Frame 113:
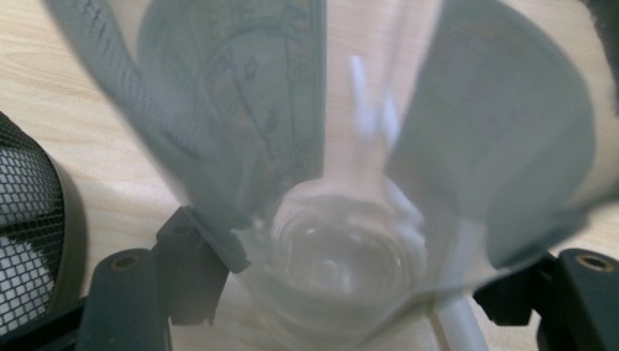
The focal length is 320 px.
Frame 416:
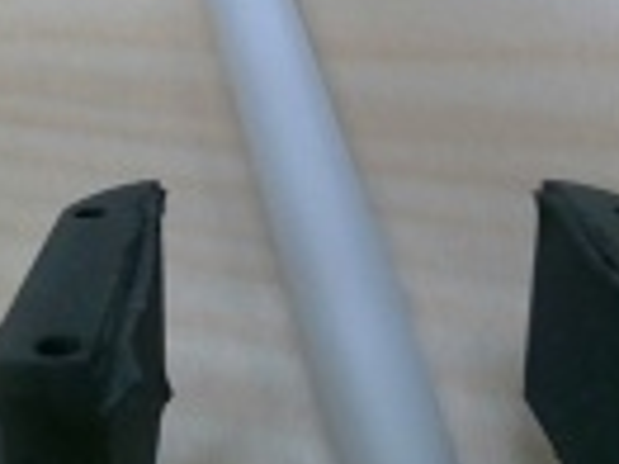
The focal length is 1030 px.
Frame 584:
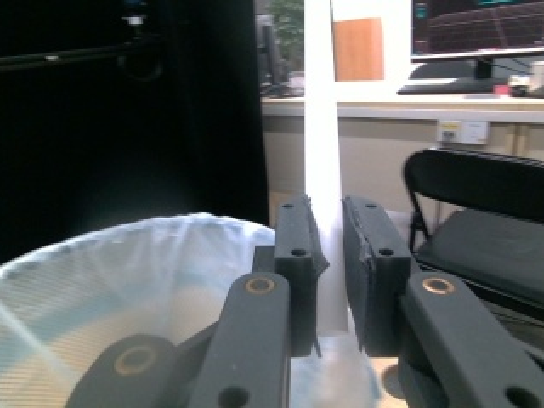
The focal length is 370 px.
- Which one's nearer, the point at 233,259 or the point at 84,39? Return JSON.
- {"result": "point at 233,259"}
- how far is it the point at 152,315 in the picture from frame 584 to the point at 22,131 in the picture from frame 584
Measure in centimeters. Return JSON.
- {"result_cm": 126.4}
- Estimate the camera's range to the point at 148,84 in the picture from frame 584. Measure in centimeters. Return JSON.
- {"result_cm": 167.4}
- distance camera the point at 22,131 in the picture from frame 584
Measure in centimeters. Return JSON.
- {"result_cm": 128.1}
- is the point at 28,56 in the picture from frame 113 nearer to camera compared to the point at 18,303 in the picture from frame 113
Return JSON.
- {"result": false}
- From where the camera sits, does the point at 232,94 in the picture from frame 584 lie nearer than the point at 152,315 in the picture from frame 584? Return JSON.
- {"result": false}
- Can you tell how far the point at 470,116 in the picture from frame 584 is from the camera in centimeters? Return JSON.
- {"result_cm": 130.5}
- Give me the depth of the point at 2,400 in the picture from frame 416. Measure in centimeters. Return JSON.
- {"result_cm": 6.8}
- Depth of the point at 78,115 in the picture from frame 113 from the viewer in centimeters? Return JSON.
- {"result_cm": 18.8}
